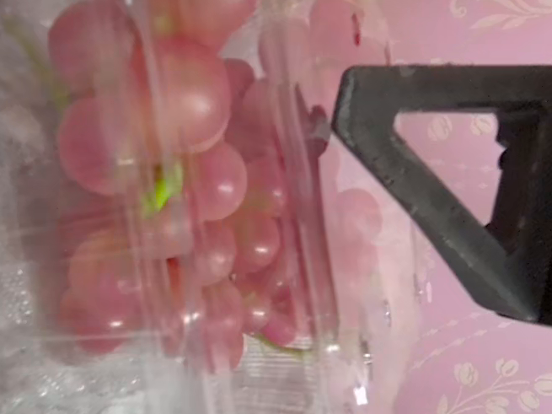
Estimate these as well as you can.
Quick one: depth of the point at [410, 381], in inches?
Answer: 23.3 in
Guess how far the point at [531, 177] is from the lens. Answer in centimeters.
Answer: 15.8 cm
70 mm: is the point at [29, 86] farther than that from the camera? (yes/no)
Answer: yes
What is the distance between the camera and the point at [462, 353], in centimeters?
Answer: 57.4 cm
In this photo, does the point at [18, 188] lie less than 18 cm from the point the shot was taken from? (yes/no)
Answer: yes
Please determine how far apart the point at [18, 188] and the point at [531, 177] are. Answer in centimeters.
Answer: 13.4 cm
